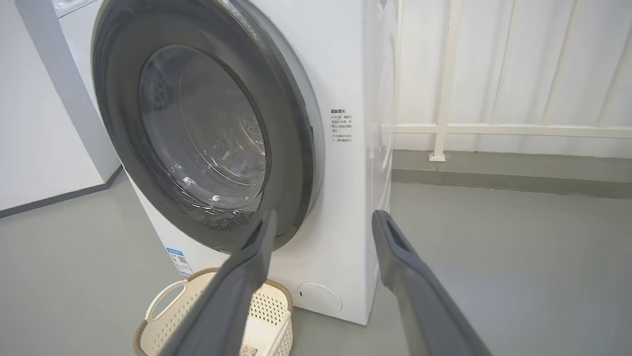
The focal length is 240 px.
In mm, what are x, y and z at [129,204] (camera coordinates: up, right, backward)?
(-136, -889, -1156)

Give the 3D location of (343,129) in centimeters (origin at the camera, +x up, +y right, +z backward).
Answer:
(6.2, 4.0, -32.5)

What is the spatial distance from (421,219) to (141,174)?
2.626 ft

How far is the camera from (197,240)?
1.695 feet

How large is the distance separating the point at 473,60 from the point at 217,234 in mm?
993

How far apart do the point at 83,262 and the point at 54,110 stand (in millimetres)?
843

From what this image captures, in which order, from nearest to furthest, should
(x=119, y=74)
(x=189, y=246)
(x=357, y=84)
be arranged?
(x=357, y=84) → (x=119, y=74) → (x=189, y=246)

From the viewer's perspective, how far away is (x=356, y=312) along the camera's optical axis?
489mm

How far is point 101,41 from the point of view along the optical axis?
366 mm

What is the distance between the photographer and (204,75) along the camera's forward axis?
39.7 centimetres

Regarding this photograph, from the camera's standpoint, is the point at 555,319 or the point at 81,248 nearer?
the point at 555,319

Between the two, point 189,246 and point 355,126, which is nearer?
point 355,126

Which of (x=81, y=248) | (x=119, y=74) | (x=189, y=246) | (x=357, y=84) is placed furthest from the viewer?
(x=81, y=248)

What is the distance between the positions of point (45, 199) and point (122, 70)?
1.441 m

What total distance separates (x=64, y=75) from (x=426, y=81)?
68.83 inches

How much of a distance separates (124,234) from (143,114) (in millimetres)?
724

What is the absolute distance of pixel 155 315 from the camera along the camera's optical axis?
0.478 m

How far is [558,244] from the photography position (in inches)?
26.00

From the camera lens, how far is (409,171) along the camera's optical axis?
98.8 centimetres

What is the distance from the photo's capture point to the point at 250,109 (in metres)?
0.387

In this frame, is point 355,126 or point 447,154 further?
point 447,154

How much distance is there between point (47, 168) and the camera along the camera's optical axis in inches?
47.22

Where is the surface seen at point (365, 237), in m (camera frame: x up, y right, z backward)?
(-0.099, 0.083, -0.392)
